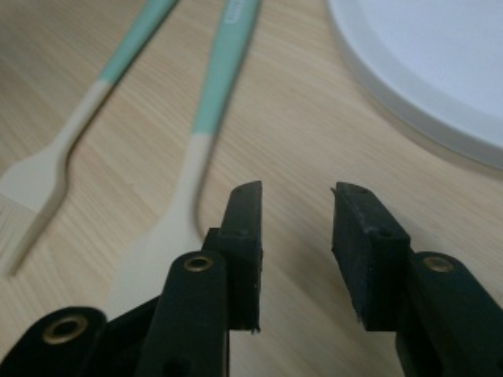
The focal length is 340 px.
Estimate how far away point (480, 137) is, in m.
0.116
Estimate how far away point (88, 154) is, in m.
0.160
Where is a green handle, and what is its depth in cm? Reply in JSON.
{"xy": [236, 19], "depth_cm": 16.2}
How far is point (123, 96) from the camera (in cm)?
16.9
